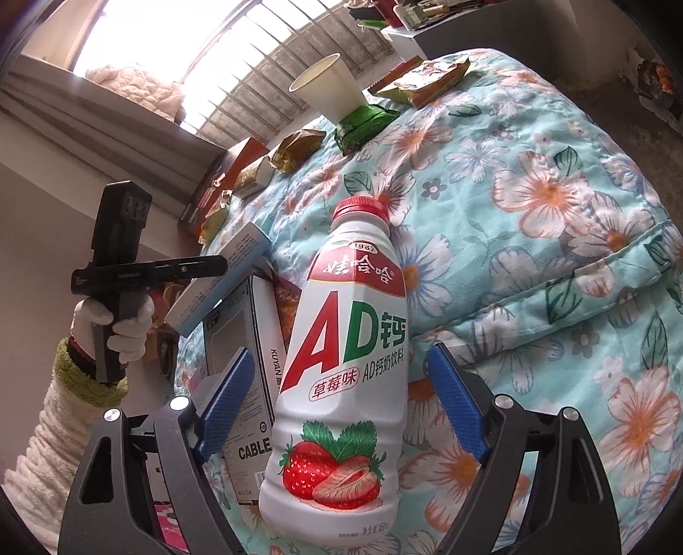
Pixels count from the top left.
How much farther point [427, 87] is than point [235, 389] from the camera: 10.2 cm.
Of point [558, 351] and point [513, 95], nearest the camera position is point [558, 351].
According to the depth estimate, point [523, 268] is 10.8 cm from the camera.
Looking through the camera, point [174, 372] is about 113.0 cm away.
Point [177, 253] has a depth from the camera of 116.3 cm.
